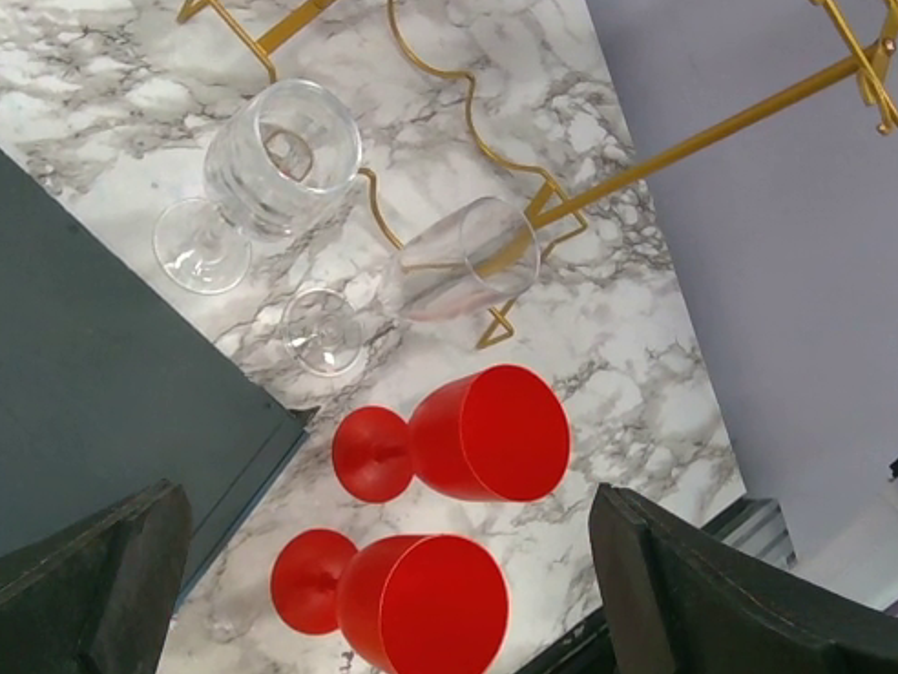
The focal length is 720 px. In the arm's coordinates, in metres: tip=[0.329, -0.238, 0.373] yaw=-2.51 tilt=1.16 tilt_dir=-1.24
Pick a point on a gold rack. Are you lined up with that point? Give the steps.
Gold rack: pixel (866, 61)
Where the gripper would land if lowered vertically: (91, 535)
Error right in the image ≈ 0.282 m
Error up in the image ≈ 0.230 m
Image right, in the arm's axes = (cos(yaw), sin(yaw)) = (cos(-2.51), sin(-2.51)) = (-0.807, -0.590)
Image up, in the arm's axes = (-sin(yaw), cos(yaw)) = (0.590, -0.807)
Move = error right × image right + error up × image up = 0.282 × (-0.807, -0.590) + 0.230 × (0.590, -0.807) = (-0.092, -0.352) m
New position = tip + move = (0.329, -0.238) + (-0.092, -0.352) = (0.237, -0.590) m
Length of the move = √((-0.092)² + (-0.352)²) = 0.364 m
Lined up (within 0.02 m)? 0.364 ≥ 0.02, so no
